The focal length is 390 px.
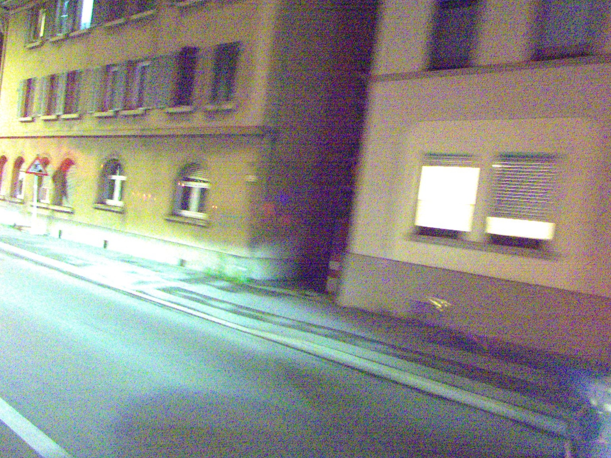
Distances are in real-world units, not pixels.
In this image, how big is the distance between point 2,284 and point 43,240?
320 inches

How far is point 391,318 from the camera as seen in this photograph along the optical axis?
762 centimetres

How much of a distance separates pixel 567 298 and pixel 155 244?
10609 millimetres

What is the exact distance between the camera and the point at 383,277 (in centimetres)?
788

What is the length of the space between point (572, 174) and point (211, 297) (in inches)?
272

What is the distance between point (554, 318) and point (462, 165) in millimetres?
3045

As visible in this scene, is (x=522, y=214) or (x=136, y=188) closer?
(x=522, y=214)

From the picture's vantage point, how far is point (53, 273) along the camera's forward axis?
29.3 feet

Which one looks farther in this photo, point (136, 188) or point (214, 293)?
point (136, 188)

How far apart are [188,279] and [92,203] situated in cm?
690

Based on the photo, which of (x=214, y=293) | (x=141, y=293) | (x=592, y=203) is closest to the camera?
(x=592, y=203)

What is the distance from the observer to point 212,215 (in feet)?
35.8

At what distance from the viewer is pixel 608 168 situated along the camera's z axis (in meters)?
6.02

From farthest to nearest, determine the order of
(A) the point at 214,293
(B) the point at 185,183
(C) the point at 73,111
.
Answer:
(C) the point at 73,111 > (B) the point at 185,183 > (A) the point at 214,293

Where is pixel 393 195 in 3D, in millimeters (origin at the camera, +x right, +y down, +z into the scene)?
(1804, -661, 7955)

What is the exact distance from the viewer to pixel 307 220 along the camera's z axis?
12283 mm

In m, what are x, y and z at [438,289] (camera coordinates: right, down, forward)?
(2.51, 1.10, 7.26)

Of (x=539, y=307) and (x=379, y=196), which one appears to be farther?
(x=379, y=196)

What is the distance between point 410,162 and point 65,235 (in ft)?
43.7

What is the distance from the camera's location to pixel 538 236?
6777 mm

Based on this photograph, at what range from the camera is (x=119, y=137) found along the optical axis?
13.6 meters

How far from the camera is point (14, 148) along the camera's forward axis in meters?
18.1

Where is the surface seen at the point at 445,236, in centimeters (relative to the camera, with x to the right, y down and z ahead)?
(273, 13, 755)
